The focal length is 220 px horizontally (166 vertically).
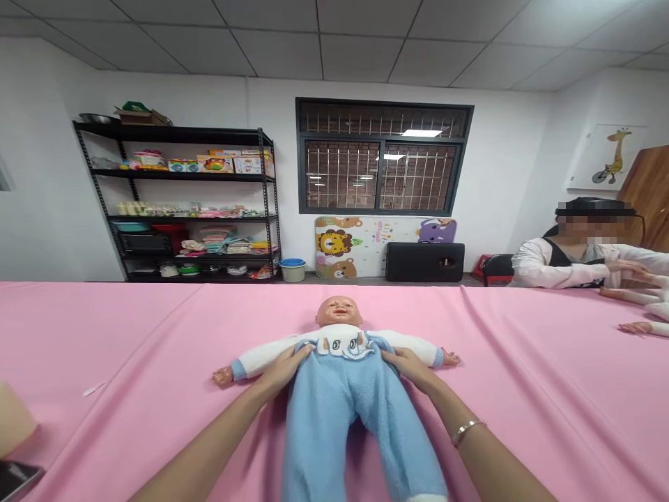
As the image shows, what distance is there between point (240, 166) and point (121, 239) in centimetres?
177.6

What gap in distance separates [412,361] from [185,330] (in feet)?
1.875

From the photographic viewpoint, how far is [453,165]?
2335 millimetres

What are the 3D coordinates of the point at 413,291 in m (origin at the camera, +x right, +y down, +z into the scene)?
(0.307, 0.209, 0.849)

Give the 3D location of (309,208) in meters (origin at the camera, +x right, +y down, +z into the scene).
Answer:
(-0.261, -0.593, 2.335)

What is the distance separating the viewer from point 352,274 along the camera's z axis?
8.259 feet

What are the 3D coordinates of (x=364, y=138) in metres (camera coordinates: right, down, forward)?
(0.311, -1.551, 2.297)

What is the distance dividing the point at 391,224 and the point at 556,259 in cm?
152.5

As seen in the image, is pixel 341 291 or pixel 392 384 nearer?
pixel 392 384

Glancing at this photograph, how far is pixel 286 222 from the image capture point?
7.933ft

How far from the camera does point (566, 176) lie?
2.109 meters

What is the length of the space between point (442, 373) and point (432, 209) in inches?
101.62

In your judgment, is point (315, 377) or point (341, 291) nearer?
point (315, 377)

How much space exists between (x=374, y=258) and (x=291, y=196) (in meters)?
1.242

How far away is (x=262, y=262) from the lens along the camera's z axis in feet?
7.845

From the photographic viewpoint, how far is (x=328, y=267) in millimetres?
2445

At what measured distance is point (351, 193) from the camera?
9.186ft

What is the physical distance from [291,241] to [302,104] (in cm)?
169.4

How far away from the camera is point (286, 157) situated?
7.225ft

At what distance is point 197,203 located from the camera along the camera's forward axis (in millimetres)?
2413
